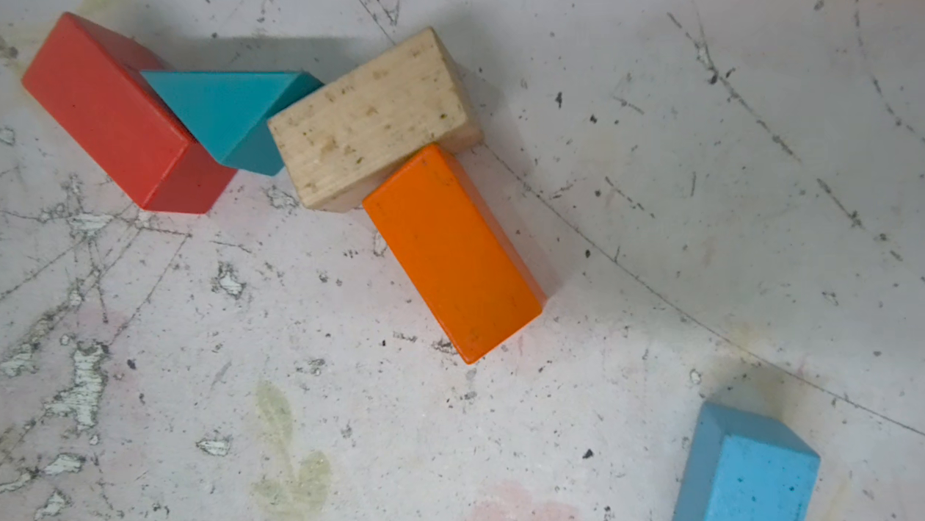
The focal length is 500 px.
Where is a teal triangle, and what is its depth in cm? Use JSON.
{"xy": [222, 103], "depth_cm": 15.8}
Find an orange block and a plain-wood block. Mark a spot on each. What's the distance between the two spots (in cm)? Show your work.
Orange block: pixel (428, 211), depth ≈ 15.3 cm
Plain-wood block: pixel (394, 106), depth ≈ 15.2 cm
Gap in the image plane ≈ 3.1 cm
Depth gap = 15.3 − 15.2 = 0.1 cm
Distance = √(gap in the image plane² + depth gap²) = √(3.1² + 0.1²) = 3.1 cm
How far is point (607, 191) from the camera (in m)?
0.175
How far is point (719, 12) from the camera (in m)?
0.166
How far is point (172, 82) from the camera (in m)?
0.159
